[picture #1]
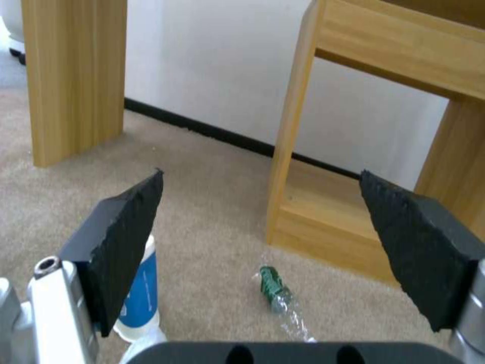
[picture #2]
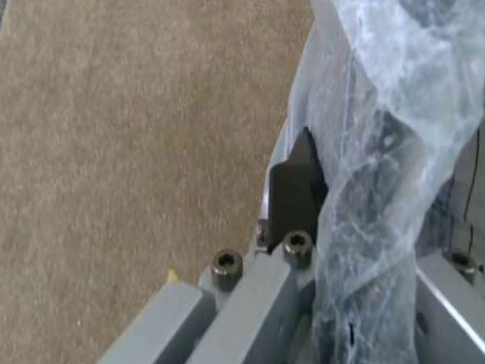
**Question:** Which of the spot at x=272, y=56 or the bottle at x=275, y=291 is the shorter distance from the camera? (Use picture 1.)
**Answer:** bottle at x=275, y=291

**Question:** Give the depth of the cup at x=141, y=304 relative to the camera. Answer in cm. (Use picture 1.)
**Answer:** 38.8

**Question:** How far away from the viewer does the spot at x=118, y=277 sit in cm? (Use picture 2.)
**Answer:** 42.2

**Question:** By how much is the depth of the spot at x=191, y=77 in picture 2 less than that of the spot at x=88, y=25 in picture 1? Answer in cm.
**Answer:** 34.8

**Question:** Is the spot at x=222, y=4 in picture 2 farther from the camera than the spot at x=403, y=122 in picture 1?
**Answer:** Nope.

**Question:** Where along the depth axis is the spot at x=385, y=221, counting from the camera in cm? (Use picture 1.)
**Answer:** 10.8

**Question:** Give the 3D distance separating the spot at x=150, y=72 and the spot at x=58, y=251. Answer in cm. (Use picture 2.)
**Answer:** 19.7

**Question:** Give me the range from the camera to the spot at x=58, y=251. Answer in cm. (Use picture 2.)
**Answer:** 43.7

